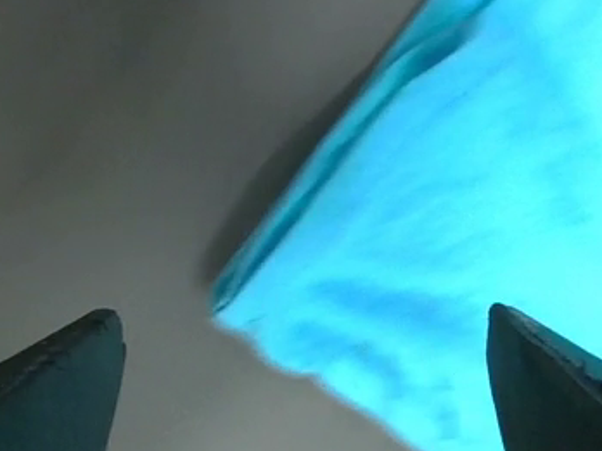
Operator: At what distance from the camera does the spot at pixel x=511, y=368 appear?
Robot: Roughly 0.130 m from the viewpoint.
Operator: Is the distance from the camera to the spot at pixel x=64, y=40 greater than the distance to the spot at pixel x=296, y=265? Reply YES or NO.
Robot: NO
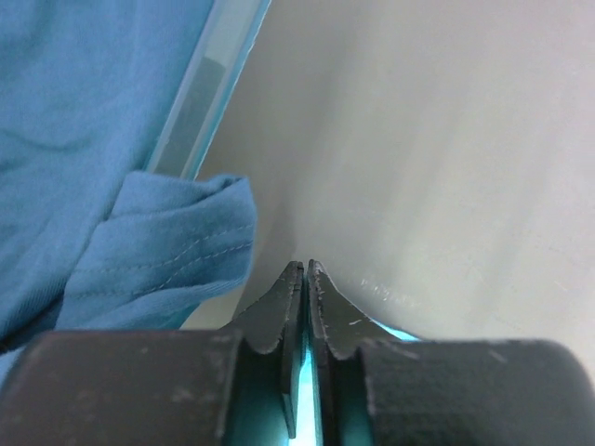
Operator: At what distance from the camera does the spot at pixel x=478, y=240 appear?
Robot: Roughly 0.180 m from the viewpoint.
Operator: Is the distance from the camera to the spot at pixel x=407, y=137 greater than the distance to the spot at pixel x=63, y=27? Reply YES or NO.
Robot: YES
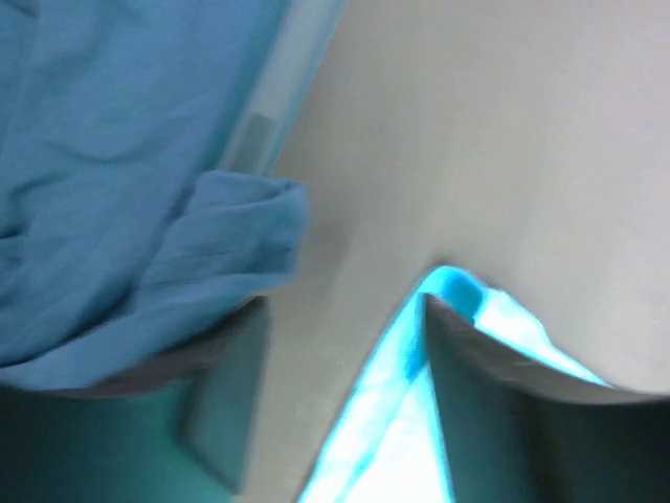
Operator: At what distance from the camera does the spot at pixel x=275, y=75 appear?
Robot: Roughly 0.117 m from the viewpoint.
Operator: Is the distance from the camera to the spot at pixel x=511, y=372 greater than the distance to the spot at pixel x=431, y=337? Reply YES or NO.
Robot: NO
